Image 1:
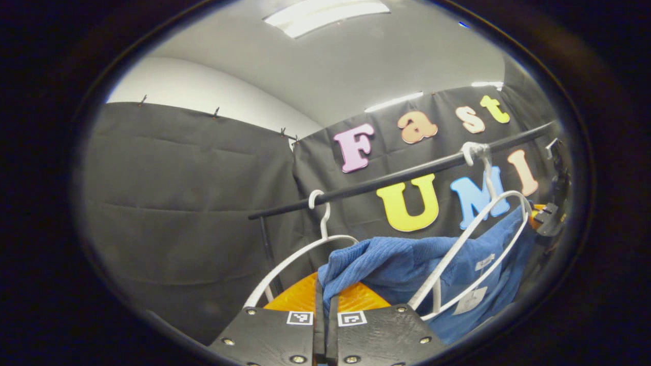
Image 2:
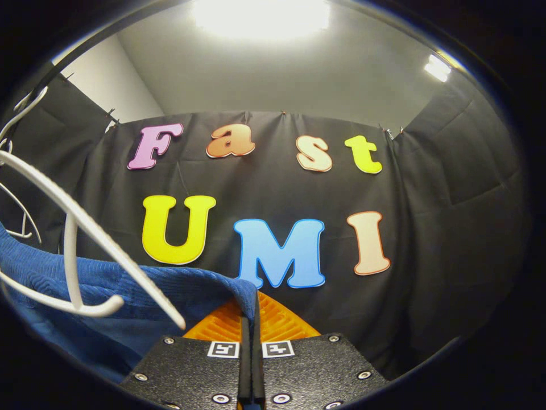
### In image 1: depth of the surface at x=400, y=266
The surface at x=400, y=266 is at a depth of 11.2 centimetres.

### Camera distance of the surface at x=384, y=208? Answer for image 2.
As far as I can tell, the surface at x=384, y=208 is 71.6 centimetres from the camera.

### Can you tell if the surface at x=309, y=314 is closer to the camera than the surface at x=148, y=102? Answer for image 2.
yes

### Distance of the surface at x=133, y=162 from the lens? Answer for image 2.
The surface at x=133, y=162 sits 62.9 centimetres from the camera.

